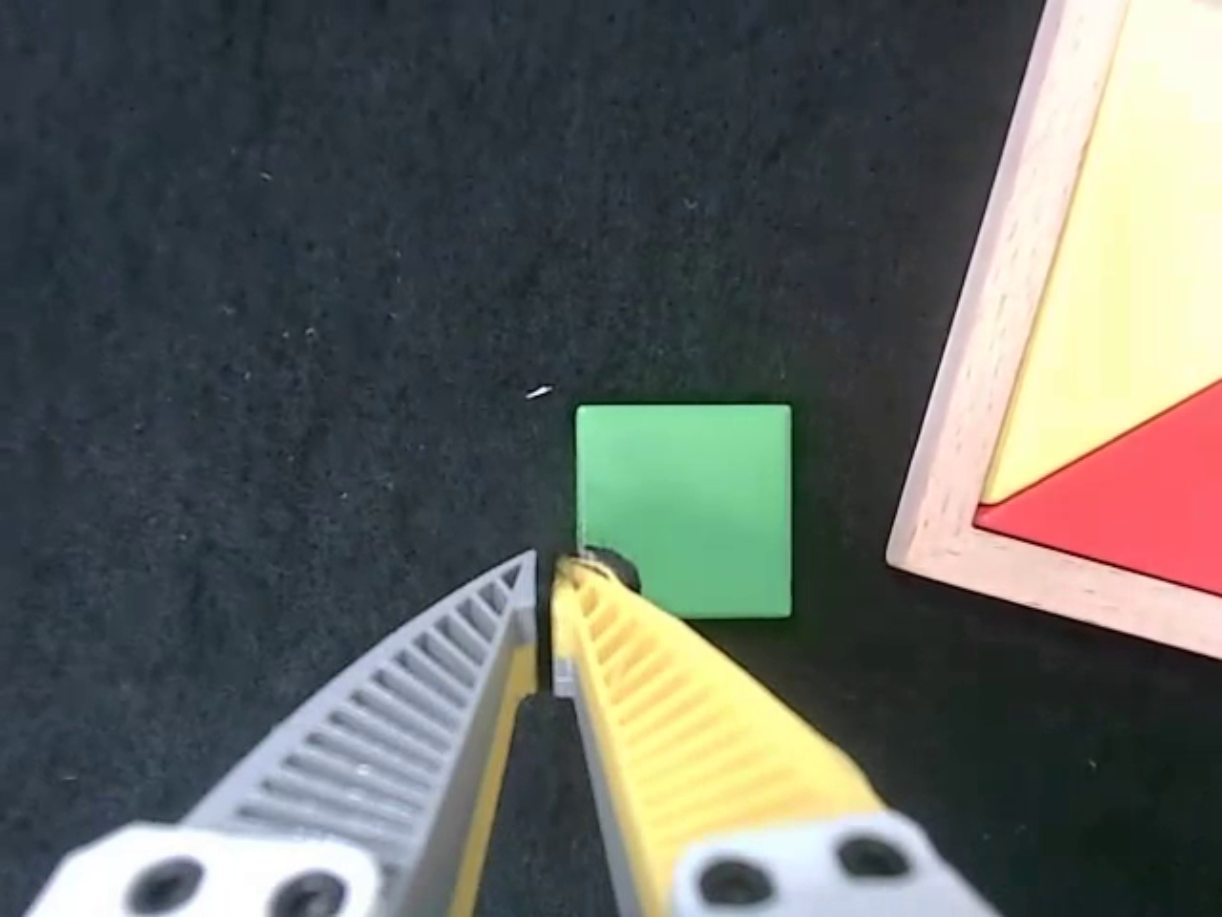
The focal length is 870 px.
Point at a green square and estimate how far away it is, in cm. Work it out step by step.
Location: (680, 482)
Edges: (577, 511), (789, 511)
Apparent size = 789 - 577 = 212 px
Actual size ~ 3.5 cm
Distance = focal length * actual size / apparent size = 870 * 3.5 / 212 = 14.4 cm
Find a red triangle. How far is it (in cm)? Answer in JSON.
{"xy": [1135, 505], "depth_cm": 14.6}
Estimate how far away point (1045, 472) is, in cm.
14.7
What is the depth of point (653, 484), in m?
0.141
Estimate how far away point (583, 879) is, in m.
0.151
